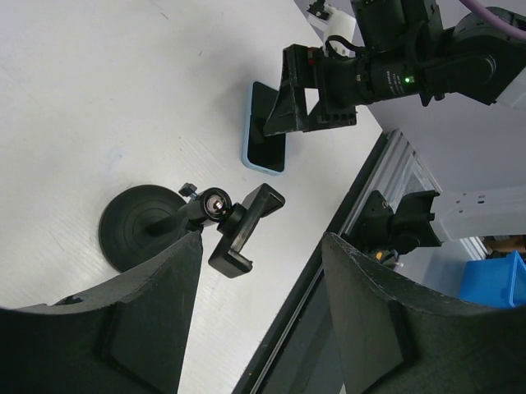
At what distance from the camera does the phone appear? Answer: 49.6 cm
